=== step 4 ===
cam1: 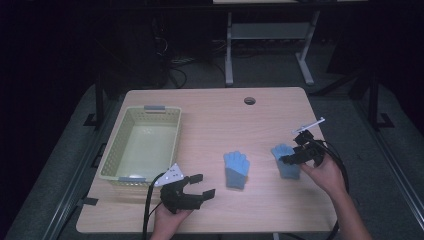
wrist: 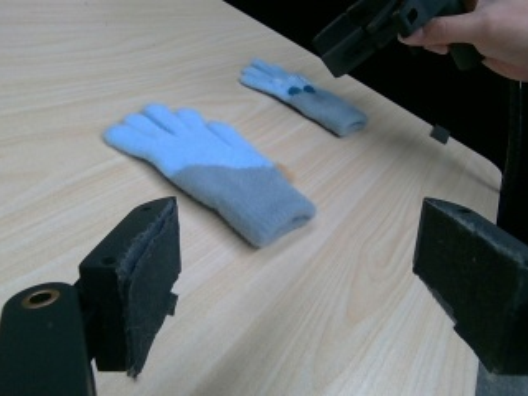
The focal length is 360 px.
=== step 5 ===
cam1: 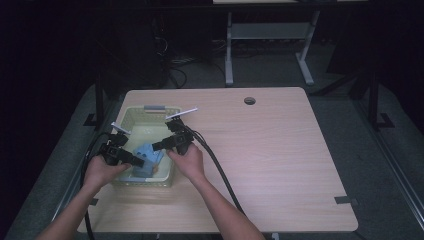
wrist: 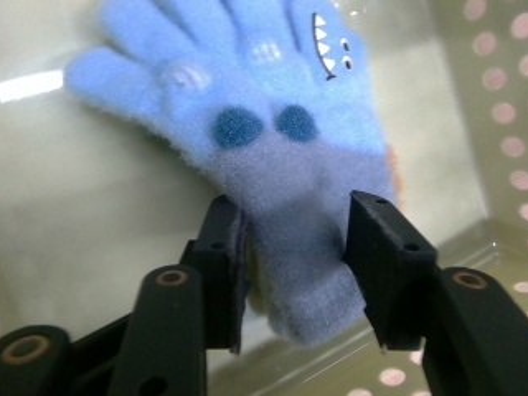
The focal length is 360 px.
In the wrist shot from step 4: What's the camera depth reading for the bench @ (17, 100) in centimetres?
roughly 22.1 cm

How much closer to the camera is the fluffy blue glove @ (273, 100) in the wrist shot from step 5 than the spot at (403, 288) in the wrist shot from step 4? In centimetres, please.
11.8 cm

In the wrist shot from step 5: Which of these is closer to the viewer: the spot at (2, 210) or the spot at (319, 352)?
the spot at (2, 210)

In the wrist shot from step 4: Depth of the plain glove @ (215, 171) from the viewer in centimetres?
roughly 21.2 cm

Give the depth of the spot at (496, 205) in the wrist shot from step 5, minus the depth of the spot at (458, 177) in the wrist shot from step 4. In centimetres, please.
-19.9 cm

